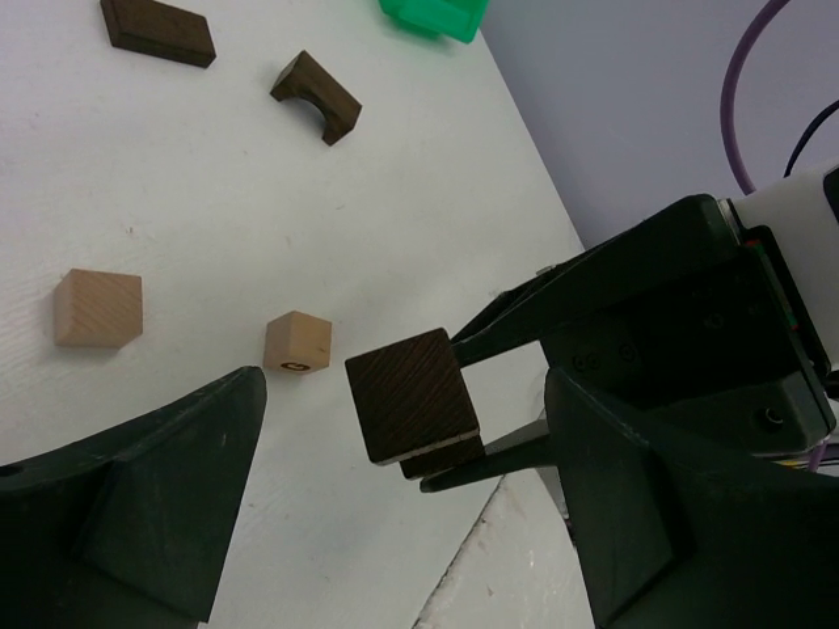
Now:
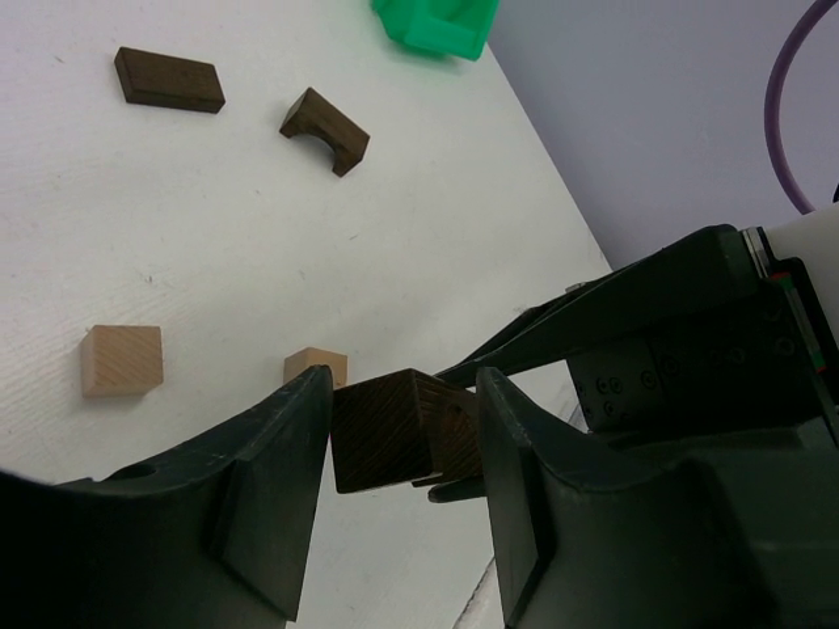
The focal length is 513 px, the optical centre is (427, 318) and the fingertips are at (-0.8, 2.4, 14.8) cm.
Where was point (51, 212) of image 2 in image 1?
[28, 151]
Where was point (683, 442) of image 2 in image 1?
[674, 406]
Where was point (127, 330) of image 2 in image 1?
[107, 277]
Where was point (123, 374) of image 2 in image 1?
[101, 322]
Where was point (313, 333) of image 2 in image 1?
[298, 299]
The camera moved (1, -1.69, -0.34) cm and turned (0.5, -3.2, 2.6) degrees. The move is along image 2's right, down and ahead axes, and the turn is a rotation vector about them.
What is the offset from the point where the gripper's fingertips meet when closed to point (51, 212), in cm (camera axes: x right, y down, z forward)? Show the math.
Match in image 1: (28, 151)
Lens distortion: small
Without the rotation = (28, 151) rotated by (-0.5, 3.2, -2.6) degrees = (66, 179)
Parallax in y = 179 - 212 = -33 px
Pixels from centre = 179 - 318 = -139 px
Depth = (focal length * move down - pixels from centre * move ahead) / parallax = (513 * (-1.69) - (-139) * (-0.34)) / (-33) = (-866.97 - 47.26) / (-33) = -914.23 / (-33) = 27.7 cm
Right of the camera ~ -20.7 cm
Down from the camera ~ -5.8 cm
Offset = (right, down, depth) - fingertips = (-20.7, -5.8, 27.7) - (-0.8, 2.4, 14.8) = (-19.9, -8.2, 12.9) cm
Between the fingers? no
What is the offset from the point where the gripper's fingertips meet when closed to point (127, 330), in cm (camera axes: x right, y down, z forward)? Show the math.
Match in image 1: (107, 277)
Lens distortion: small
Without the rotation = (107, 277) rotated by (-0.5, 3.2, -2.6) degrees = (144, 296)
Parallax in y = 296 - 330 = -34 px
Pixels from centre = 296 - 318 = -22 px
Depth = (focal length * move down - pixels from centre * move ahead) / parallax = (513 * (-1.69) - (-22) * (-0.34)) / (-34) = (-866.97 - 7.48) / (-34) = -874.45 / (-34) = 25.7 cm
Right of the camera ~ -15.2 cm
Down from the camera ~ 0.6 cm
Offset = (right, down, depth) - fingertips = (-15.2, 0.6, 25.7) - (-0.8, 2.4, 14.8) = (-14.4, -1.8, 10.9) cm
Between the fingers? no
